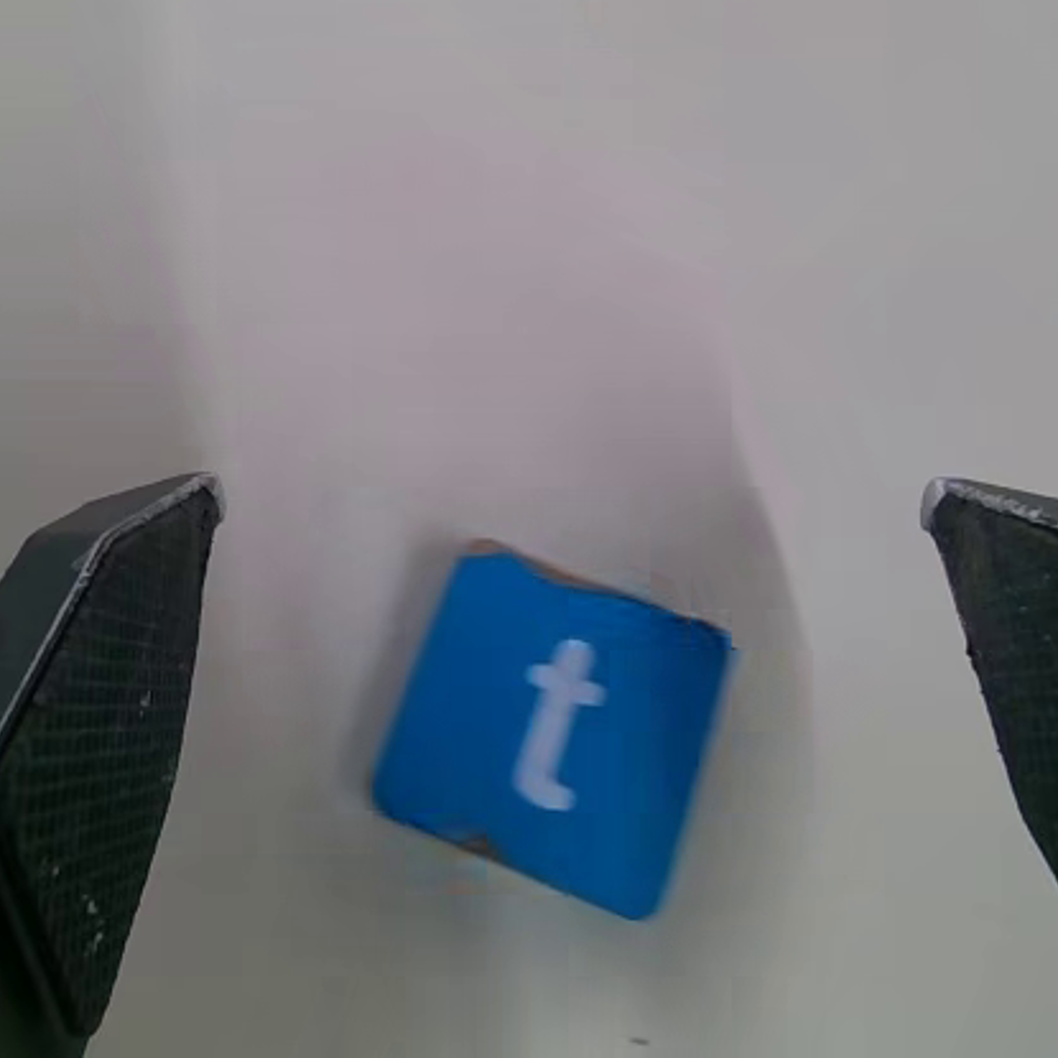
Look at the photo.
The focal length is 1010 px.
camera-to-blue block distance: 10 cm
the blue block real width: 3 cm
